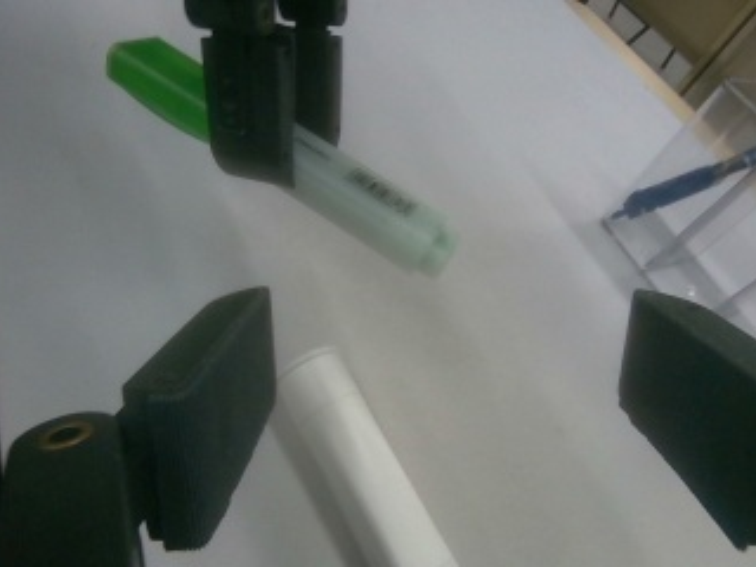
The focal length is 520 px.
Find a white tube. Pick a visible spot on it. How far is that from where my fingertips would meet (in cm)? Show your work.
Where the fingertips would meet: pixel (441, 313), depth: about 11.2 cm
White tube: pixel (388, 520), depth: about 15.3 cm
Ahead = object depth - fingertip depth = 15.3 - 11.2 = 4.1 cm
Right of the fingertips: about -1.2 cm
Down from the fingertips: about 6.4 cm
Total distance = sqrt(ahead^2 + right^2 + down^2) = sqrt(4.1^2 + (-1.2)^2 + 6.4^2) = 7.7 cm
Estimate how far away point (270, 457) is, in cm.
17.2
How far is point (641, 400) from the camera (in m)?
0.094
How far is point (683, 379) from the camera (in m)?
0.083
